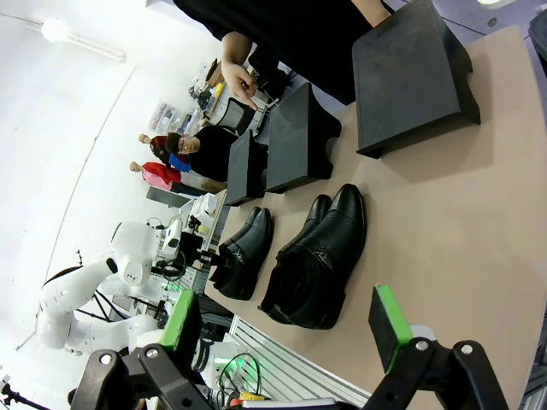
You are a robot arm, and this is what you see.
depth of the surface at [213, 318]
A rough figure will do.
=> 2.2 m.
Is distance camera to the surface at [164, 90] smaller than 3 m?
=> No.
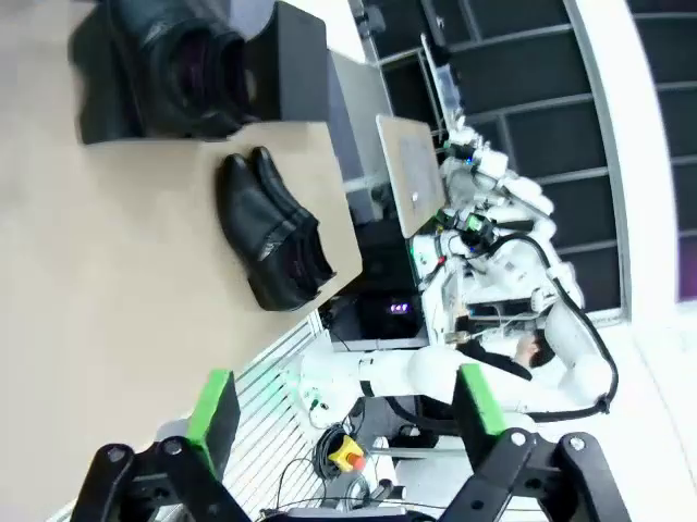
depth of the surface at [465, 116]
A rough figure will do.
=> 4.0 m.
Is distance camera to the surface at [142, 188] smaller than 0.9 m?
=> Yes.
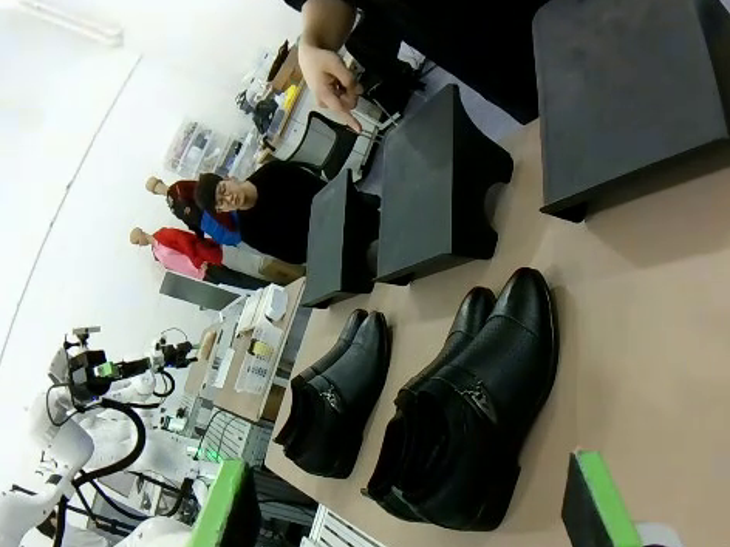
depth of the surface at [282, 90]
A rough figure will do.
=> 4.9 m.
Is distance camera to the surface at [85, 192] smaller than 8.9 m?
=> Yes.
